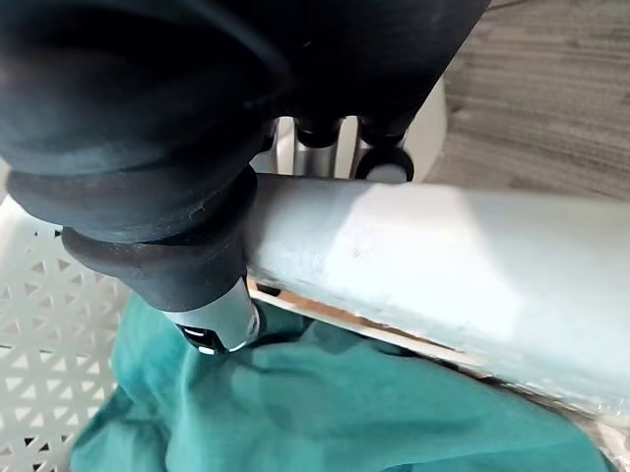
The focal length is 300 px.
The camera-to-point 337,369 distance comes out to 127 mm.
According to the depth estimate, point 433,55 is 62 mm from the camera.
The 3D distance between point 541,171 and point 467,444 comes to 598 mm.
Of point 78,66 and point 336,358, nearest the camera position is point 78,66.
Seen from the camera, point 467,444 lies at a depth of 107 mm.
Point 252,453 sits 122 mm from the camera.
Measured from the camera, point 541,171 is 531 mm away.
